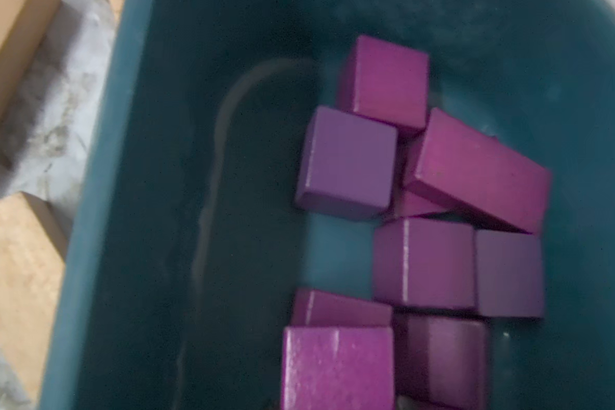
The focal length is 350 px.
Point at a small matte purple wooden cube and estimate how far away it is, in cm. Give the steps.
Pixel: (350, 145)
Edge pixels: (302, 156), (393, 172)
Size in pixels = √((393 − 302)² + (172 − 156)²) = 92 px
Real size ≈ 3.2 cm
Depth = focal length × real size ÷ size in pixels = 350 × 3.2 ÷ 92 = 12.2 cm
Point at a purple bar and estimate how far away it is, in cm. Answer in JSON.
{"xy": [509, 253], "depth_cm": 13.4}
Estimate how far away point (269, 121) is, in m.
0.143
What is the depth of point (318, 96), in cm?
15.0
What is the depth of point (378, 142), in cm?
12.4
